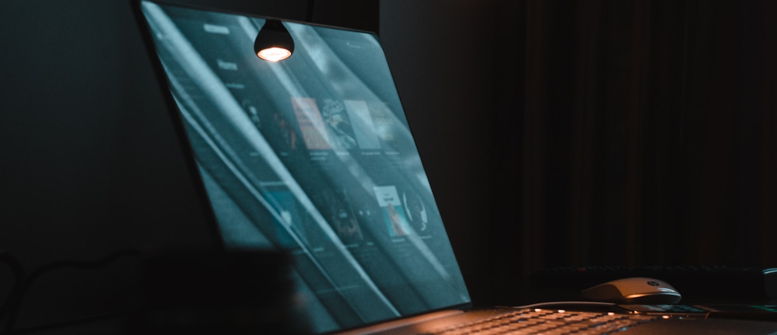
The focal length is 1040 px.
- Roughly how far is the computer mouse @ (634, 292) from point (292, 161) in the actual scene, in cm?
- roughly 37.0cm
- Find the depth of the computer mouse @ (634, 292). [cm]
- roughly 103.5cm
- Where along the depth axis is point (426, 279), counting from the camera, in cm?
- roughly 98.5cm
- the depth at point (22, 282), in cm?
- roughly 103.9cm
- From where this photo was taken, how far away is point (200, 19), in cm?
- roughly 94.6cm
- What's the distance to point (292, 161) from the camera position, in cm?
- roughly 93.8cm
